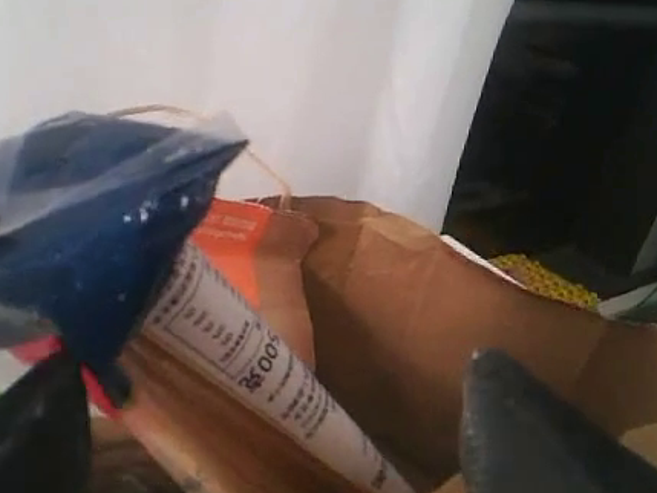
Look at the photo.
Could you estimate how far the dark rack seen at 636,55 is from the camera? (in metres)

Maybe 2.172 metres.

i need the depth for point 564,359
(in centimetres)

That's 31.4 centimetres.

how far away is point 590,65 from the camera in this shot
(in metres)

The depth is 2.258 metres.

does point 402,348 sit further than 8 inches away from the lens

Yes

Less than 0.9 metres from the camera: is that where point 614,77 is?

No

